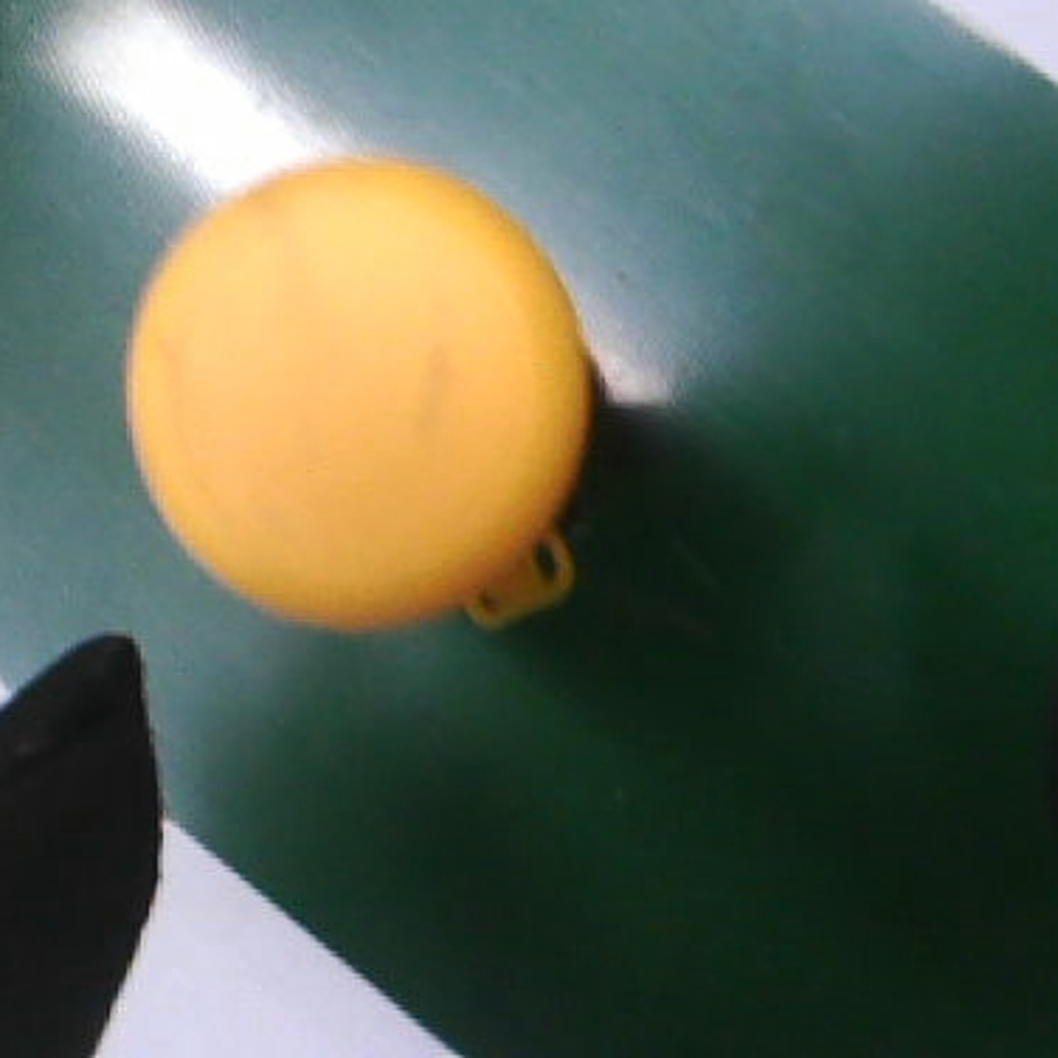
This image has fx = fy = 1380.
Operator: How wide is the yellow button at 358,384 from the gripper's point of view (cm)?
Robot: 3.7
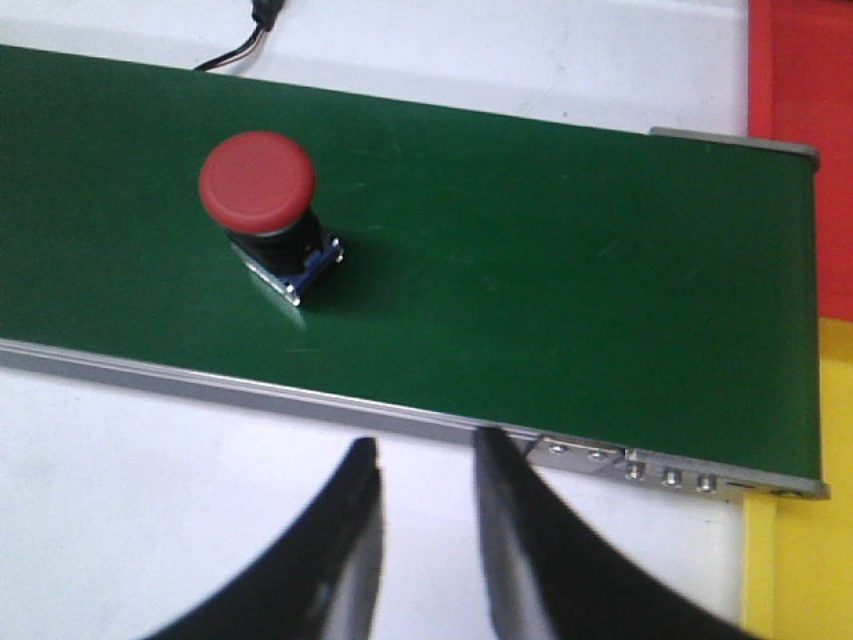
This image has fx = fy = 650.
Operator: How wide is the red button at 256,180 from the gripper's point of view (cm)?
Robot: 3.5
